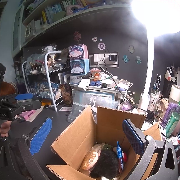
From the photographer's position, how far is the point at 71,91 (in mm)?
513

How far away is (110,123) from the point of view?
8.68 inches

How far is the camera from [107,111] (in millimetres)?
211

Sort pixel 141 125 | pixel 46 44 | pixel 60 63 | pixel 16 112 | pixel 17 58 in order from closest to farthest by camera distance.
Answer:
pixel 16 112
pixel 141 125
pixel 60 63
pixel 46 44
pixel 17 58

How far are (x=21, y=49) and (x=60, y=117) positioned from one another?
0.725 meters

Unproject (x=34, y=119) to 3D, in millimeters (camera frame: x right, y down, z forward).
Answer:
(-344, 182, 425)

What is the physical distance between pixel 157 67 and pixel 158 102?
8.33 inches

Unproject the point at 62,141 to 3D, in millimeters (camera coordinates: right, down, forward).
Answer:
(-50, 95, 132)

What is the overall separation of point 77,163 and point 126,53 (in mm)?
571

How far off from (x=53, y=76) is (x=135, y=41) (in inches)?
25.56

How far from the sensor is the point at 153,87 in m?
0.389

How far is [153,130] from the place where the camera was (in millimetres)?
140

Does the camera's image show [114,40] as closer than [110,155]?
No

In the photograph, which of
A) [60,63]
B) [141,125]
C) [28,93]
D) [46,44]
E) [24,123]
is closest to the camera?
[141,125]

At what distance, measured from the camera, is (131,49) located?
0.429m

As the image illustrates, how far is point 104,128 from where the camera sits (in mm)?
237

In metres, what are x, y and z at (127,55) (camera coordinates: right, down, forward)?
(0.232, -0.210, 0.457)

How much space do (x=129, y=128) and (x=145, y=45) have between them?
517 mm

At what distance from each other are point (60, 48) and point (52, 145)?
69.9 cm

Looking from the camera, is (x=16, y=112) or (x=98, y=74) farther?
(x=98, y=74)

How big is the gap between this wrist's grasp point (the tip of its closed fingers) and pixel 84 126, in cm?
8.7

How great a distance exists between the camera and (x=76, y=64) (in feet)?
1.539

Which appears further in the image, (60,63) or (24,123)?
(60,63)

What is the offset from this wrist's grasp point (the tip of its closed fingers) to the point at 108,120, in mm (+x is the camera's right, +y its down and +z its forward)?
(55, 40, 93)

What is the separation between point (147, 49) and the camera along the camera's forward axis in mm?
383

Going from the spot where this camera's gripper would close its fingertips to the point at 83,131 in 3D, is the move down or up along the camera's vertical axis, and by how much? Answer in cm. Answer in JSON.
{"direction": "down", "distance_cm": 6.0}

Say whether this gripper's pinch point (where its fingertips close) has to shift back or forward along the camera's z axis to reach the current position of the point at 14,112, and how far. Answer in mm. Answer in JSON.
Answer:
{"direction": "back", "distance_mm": 38}
